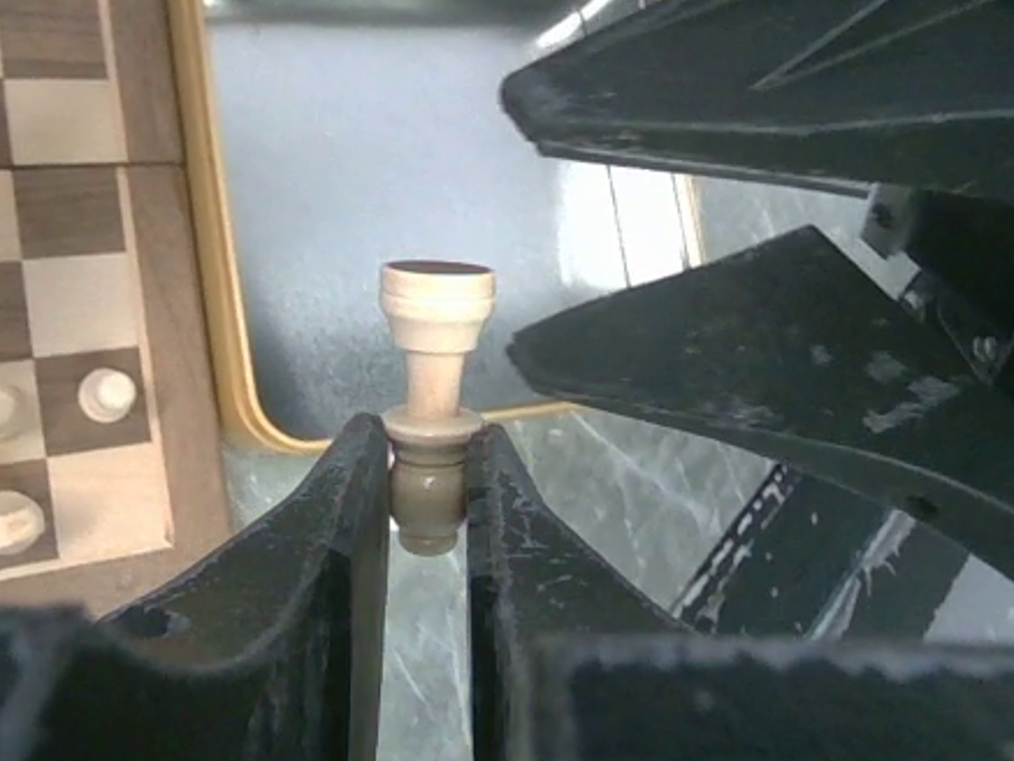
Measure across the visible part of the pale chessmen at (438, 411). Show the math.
Real span ≈ 4.0 cm
Endpoints: (438, 263), (438, 553)
Span in the image = 553 - 263 = 290 px
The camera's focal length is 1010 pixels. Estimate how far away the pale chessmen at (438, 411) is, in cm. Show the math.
Depth = focal length * real span / span in the image = 1010 * 4.0 / 290 = 13.9 cm
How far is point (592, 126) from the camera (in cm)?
14.4
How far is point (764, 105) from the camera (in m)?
0.14
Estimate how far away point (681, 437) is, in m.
0.43
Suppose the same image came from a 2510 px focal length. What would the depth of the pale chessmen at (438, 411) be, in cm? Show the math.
Depth = focal length * real span / span in the image = 2510 * 4.0 / 290 = 34.6 cm
